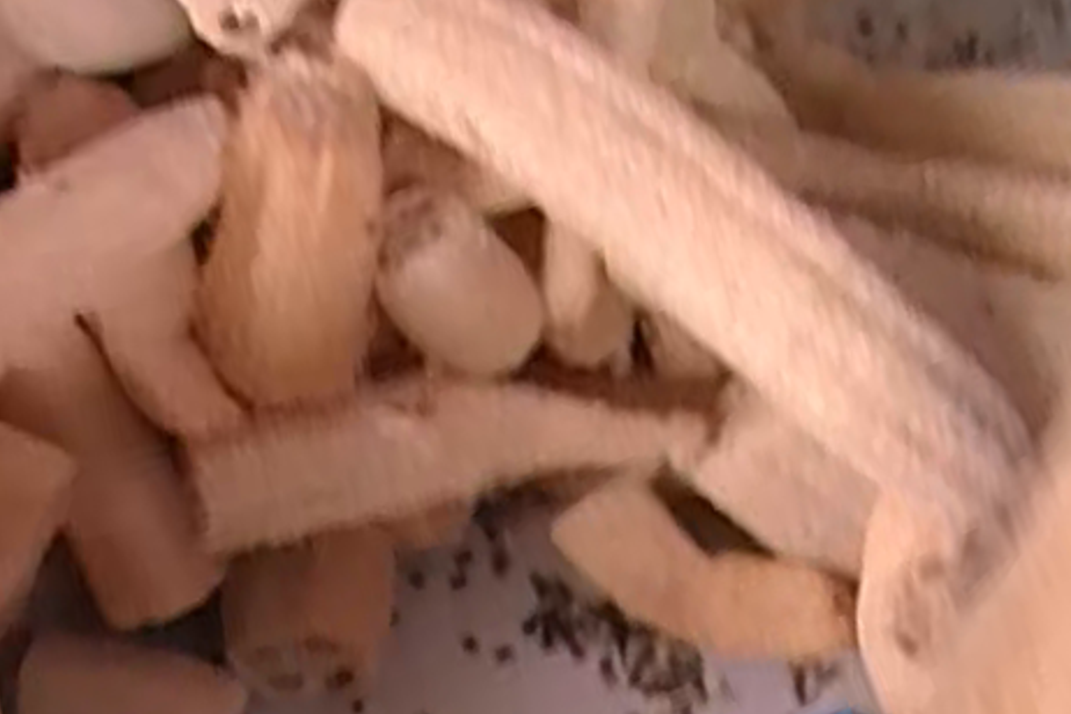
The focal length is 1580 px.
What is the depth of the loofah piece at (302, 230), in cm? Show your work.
Edge pixels: (307, 53), (277, 412)
Actual size ≈ 18.0 cm
Size in the image = √((307 - 277)² + (412 - 53)²) = 360 px
Depth = focal length · actual size / size in the image = 1580 · 18.0 / 360 = 79.0 cm
